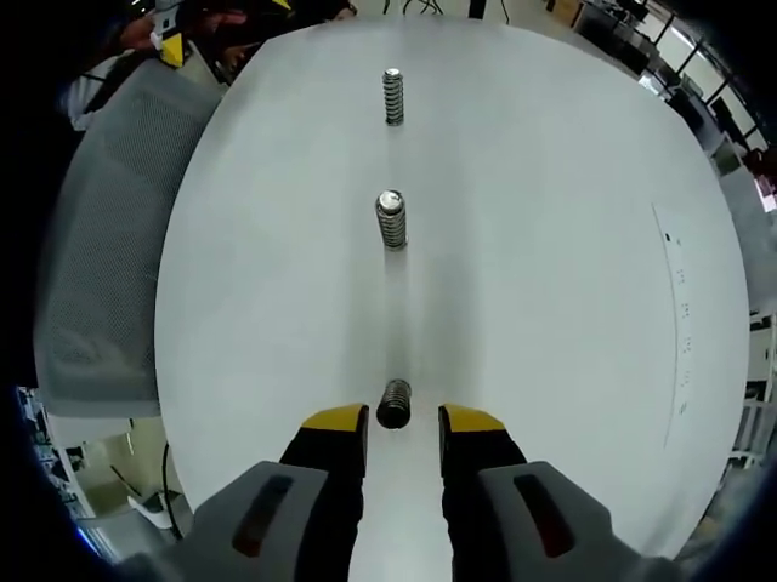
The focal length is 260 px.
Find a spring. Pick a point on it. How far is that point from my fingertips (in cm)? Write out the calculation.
Where the fingertips would meet: pixel (407, 414), depth ≈ 12.5 cm
Spring: pixel (392, 412), depth ≈ 10.4 cm
Forward = object depth - fingertip depth = 10.4 - 12.5 = -2.1 cm
Right of the fingertips ≈ -0.7 cm
Down from the fingertips ≈ -1.1 cm
Distance = √(forward² + right² + down²) = √((-2.1)² + (-0.7)² + (-1.1)²) = 2.5 cm
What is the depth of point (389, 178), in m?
0.187
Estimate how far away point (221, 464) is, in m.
0.152
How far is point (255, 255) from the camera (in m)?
0.180
